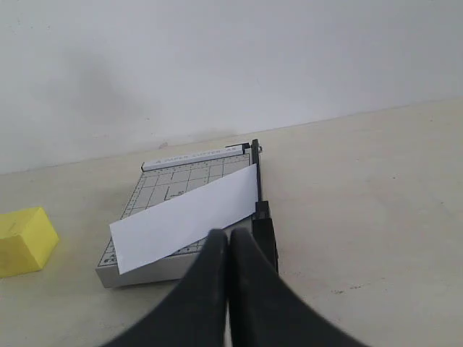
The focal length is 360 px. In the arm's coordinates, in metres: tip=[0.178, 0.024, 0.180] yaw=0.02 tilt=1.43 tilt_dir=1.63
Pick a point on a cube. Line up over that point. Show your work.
Cube: at (25, 239)
Going straight down, the gripper lands: below the picture
Gap right in the picture ≈ -0.291 m
Gap up in the picture ≈ 0.254 m
Picture right, in the arm's axes = (cos(yaw), sin(yaw)) = (cos(0.02), sin(0.02)) = (1.000, 0.020)
Picture up, in the arm's axes = (-sin(yaw), cos(yaw)) = (-0.020, 1.000)
Move = gap right * picture right + gap up * picture up = -0.291 * (1.000, 0.020) + 0.254 * (-0.020, 1.000) = (-0.296, 0.248) m
New position = tip + move = (0.178, 0.024) + (-0.296, 0.248) = (-0.118, 0.272) m
Distance to move = sqrt((-0.296)^2 + 0.248^2) = 0.386 m
Already lined up (within 0.02 m)? 0.386 >= 0.02, so no
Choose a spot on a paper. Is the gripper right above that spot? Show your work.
Paper: at (184, 217)
Going straight down, the gripper lands: below the picture
Gap right in the picture ≈ -0.090 m
Gap up in the picture ≈ 0.252 m
Picture right, in the arm's axes = (cos(yaw), sin(yaw)) = (cos(0.02), sin(0.02)) = (1.000, 0.020)
Picture up, in the arm's axes = (-sin(yaw), cos(yaw)) = (-0.020, 1.000)
Move = gap right * picture right + gap up * picture up = -0.090 * (1.000, 0.020) + 0.252 * (-0.020, 1.000) = (-0.095, 0.250) m
New position = tip + move = (0.178, 0.024) + (-0.095, 0.250) = (0.083, 0.274) m
Distance to move = sqrt((-0.095)^2 + 0.250^2) = 0.267 m
Lined up (within 0.02 m)? 0.267 >= 0.02, so no
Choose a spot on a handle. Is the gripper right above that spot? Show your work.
Handle: at (265, 233)
Going straight down, the gripper lands: below the picture
Gap right in the picture ≈ 0.005 m
Gap up in the picture ≈ 0.183 m
Picture right, in the arm's axes = (cos(yaw), sin(yaw)) = (cos(0.02), sin(0.02)) = (1.000, 0.020)
Picture up, in the arm's axes = (-sin(yaw), cos(yaw)) = (-0.020, 1.000)
Move = gap right * picture right + gap up * picture up = 0.005 * (1.000, 0.020) + 0.183 * (-0.020, 1.000) = (0.001, 0.183) m
New position = tip + move = (0.178, 0.024) + (0.001, 0.183) = (0.179, 0.207) m
Distance to move = sqrt(0.001^2 + 0.183^2) = 0.183 m
Lined up (within 0.02 m)? 0.183 >= 0.02, so no
